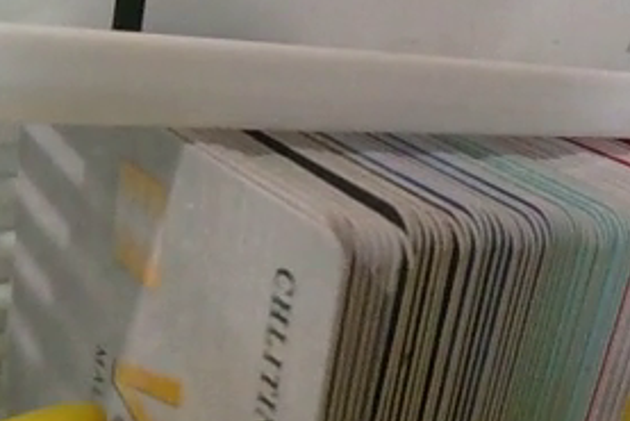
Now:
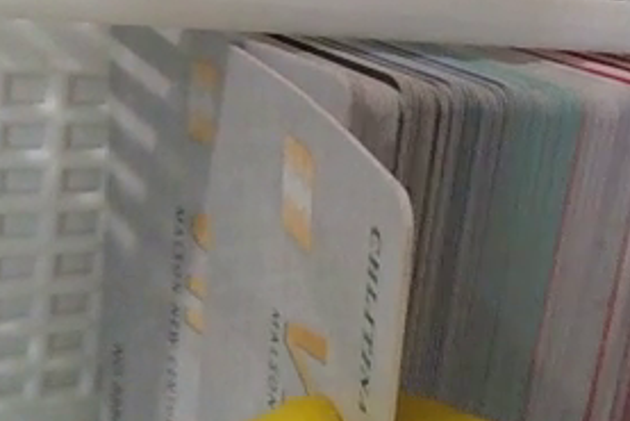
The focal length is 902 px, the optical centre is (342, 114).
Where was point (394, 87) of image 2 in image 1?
[395, 222]
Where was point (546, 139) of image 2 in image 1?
[592, 277]
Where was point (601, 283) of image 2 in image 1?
out of view
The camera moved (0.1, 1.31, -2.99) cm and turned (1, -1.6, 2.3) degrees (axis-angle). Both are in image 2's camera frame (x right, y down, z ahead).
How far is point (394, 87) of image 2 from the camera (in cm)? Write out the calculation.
In image 1: (395, 222)
Lens distortion: small
Without the rotation = (395, 222) rotated by (-1, 1.6, -2.3) degrees = (425, 236)
Parallax in y = 236 - 87 = 149 px
Pixels from centre = 236 - 114 = 122 px
Depth = (focal length · move down - pixels from centre · move ahead) / parallax = (902 · 1.31 - 122 · (-2.99)) / 149 = (1181.62 - (-364.78)) / 149 = 1546.4 / 149 = 10.4 cm
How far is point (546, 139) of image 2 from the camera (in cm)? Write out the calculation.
In image 1: (592, 277)
Lens distortion: small
Without the rotation = (592, 277) rotated by (-1, 1.6, -2.3) degrees = (627, 284)
Parallax in y = 284 - 139 = 145 px
Pixels from centre = 284 - 114 = 170 px
Depth = (focal length · move down - pixels from centre · move ahead) / parallax = (902 · 1.31 - 170 · (-2.99)) / 145 = (1181.62 - (-508.3)) / 145 = 1689.92 / 145 = 11.7 cm
